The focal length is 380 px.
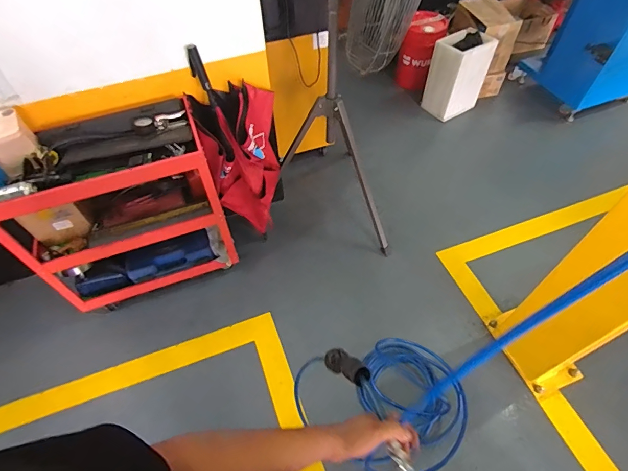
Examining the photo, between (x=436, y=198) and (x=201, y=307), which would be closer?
(x=201, y=307)

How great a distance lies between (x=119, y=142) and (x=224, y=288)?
83.6cm

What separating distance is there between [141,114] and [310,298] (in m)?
1.115

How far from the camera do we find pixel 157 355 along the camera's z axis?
1.592m

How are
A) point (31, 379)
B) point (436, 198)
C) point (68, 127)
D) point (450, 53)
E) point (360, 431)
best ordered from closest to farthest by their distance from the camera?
point (360, 431)
point (68, 127)
point (31, 379)
point (450, 53)
point (436, 198)

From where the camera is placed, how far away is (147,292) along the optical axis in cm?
173.0

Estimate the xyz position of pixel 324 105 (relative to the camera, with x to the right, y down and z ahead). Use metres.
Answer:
(0.043, -0.522, 1.512)

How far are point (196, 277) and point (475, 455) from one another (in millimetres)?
1381

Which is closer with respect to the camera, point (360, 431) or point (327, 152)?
point (360, 431)

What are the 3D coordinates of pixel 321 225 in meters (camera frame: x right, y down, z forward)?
(0.041, -0.053, 1.991)

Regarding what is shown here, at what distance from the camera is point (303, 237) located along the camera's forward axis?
1.966m

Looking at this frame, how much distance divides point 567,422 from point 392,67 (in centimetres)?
220.7

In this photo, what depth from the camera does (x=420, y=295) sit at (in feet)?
5.918

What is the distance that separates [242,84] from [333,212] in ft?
2.759

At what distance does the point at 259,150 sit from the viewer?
148.1 centimetres

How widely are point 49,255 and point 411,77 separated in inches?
88.66

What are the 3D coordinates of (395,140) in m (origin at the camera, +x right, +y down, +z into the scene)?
(0.512, -0.593, 2.359)

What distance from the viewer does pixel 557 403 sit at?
4.694 feet

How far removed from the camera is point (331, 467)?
1.337 m

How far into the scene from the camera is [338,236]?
195.3 centimetres

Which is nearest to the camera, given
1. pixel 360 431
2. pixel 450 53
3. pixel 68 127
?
pixel 360 431

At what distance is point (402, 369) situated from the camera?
1.467 meters
